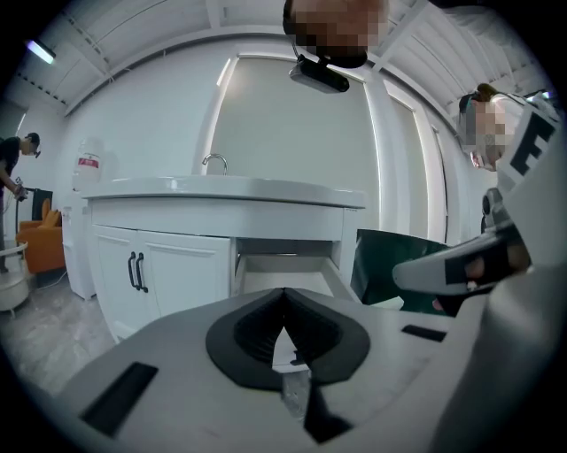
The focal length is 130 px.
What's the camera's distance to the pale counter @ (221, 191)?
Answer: About 10.9 inches.
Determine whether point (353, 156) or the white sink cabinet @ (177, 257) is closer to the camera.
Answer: The white sink cabinet @ (177, 257).
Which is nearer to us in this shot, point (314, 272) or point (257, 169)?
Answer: Point (314, 272).
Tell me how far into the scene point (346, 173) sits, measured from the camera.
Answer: About 39.8 inches.
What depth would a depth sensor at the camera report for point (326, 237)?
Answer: About 13.4 inches.
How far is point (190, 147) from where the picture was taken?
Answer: About 27.2 inches.
